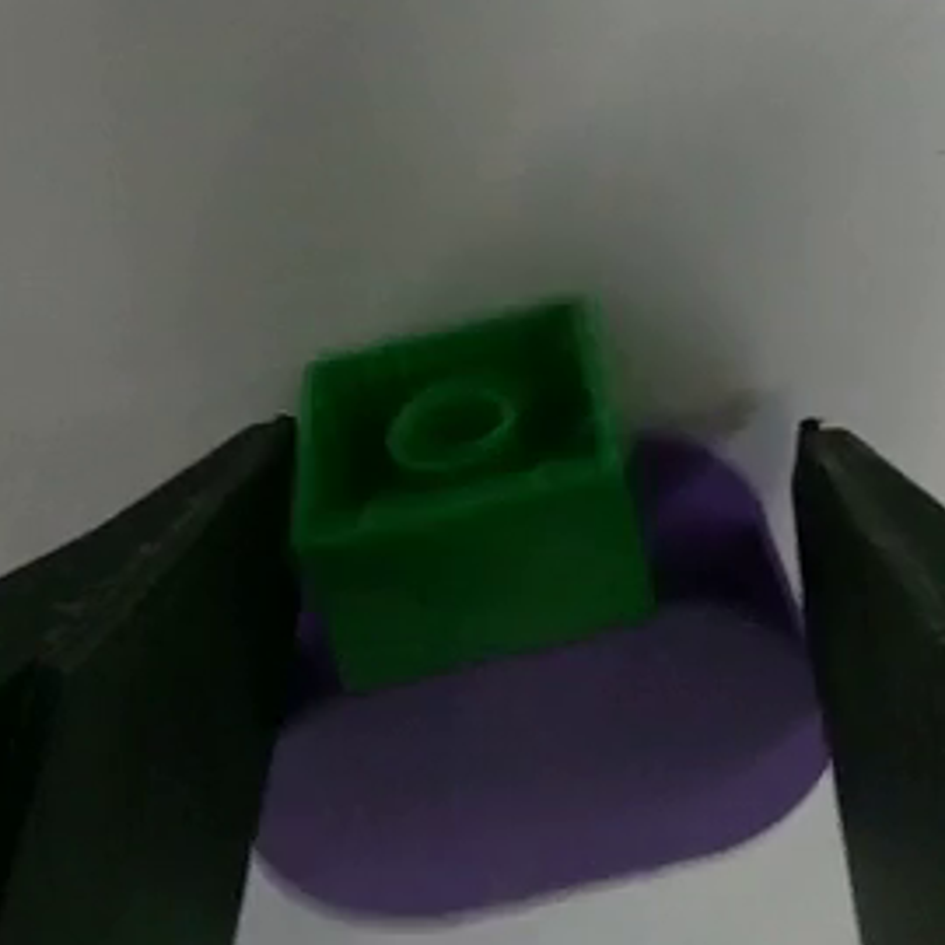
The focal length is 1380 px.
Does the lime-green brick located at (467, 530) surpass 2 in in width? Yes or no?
no

